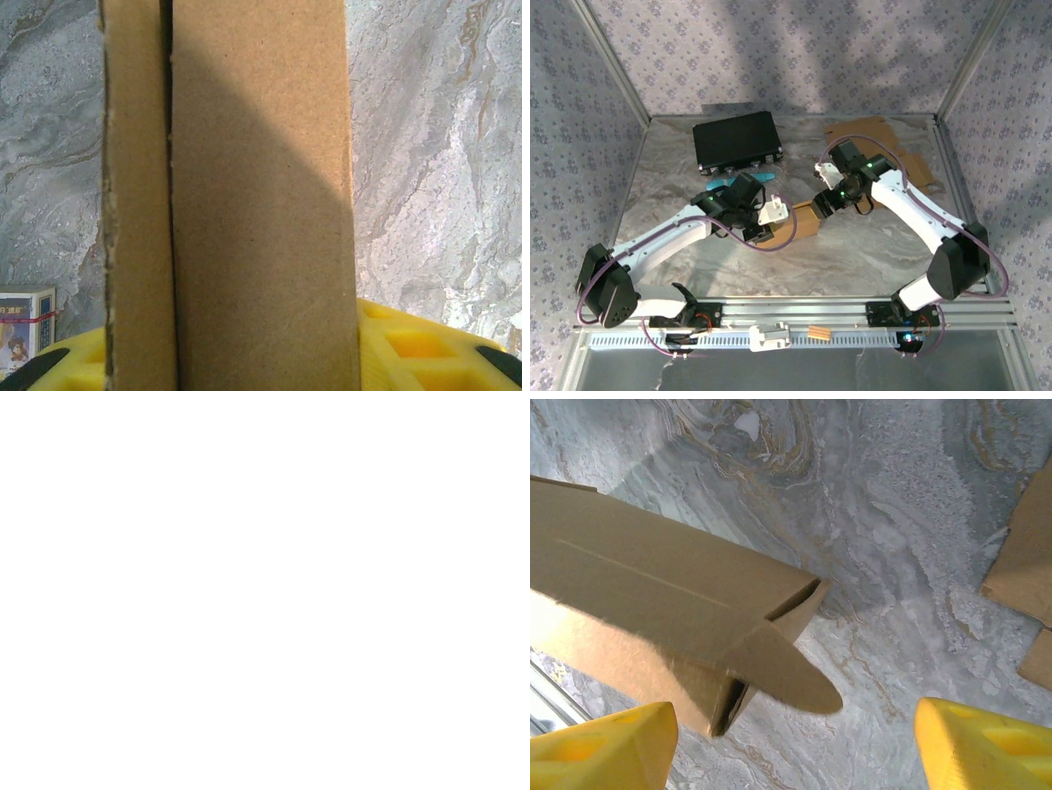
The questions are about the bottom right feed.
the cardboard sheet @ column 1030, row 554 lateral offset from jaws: 6.0in right
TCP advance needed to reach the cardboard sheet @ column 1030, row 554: 4.9in
